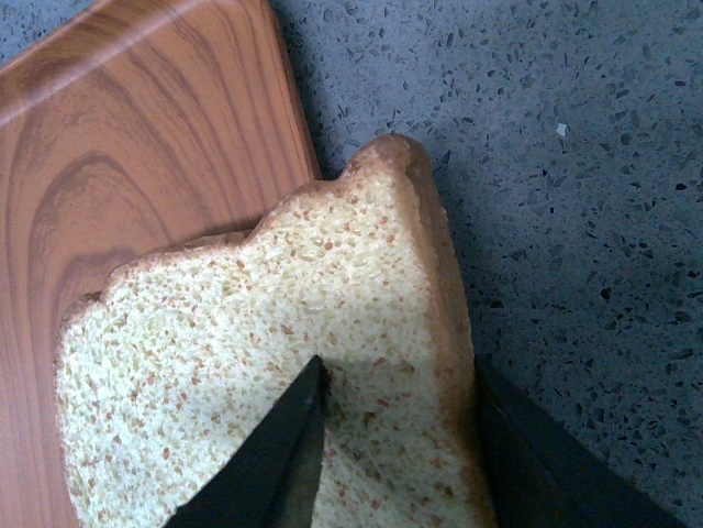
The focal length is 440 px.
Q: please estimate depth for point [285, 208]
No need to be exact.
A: I'd estimate 0.09 m.
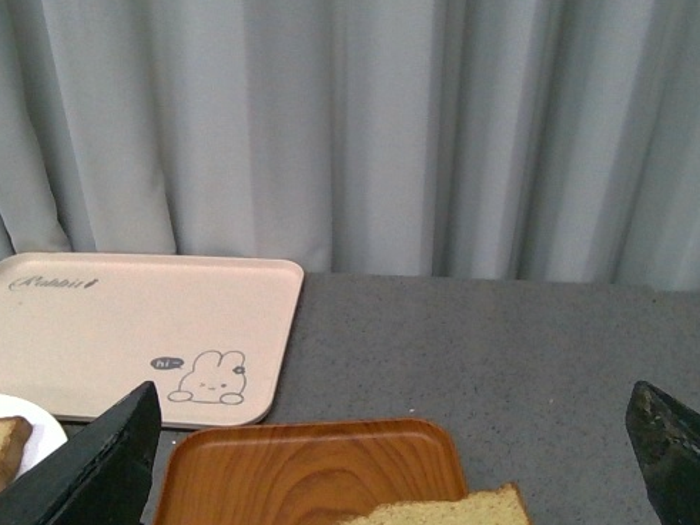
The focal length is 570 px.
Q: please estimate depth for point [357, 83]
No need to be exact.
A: I'd estimate 0.58 m.
